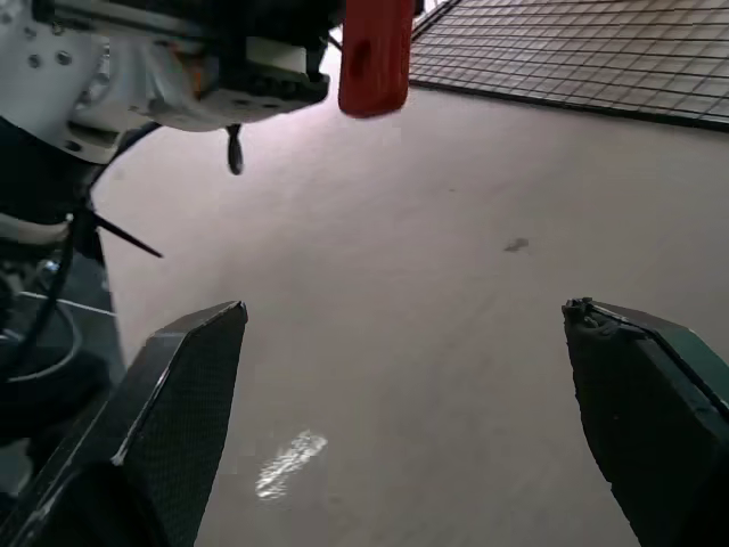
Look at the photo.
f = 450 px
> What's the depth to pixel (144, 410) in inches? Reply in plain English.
2.4 inches or so.
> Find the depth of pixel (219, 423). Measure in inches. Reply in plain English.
It's about 3.1 inches away.
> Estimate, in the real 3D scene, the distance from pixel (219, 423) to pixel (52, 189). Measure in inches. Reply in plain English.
I'd say 7.7 inches.
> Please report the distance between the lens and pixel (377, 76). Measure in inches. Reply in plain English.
Roughly 4.4 inches.
